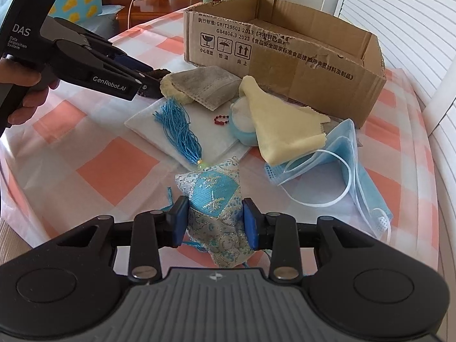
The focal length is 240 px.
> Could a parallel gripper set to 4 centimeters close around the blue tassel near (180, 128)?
Yes.
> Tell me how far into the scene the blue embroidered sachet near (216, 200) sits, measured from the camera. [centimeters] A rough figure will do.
12 centimeters.
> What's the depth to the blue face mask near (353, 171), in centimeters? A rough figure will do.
16 centimeters.
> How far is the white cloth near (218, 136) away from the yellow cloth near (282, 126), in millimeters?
66 millimeters.
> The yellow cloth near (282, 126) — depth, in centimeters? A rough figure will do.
18 centimeters.
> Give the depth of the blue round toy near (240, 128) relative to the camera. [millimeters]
199 millimeters.
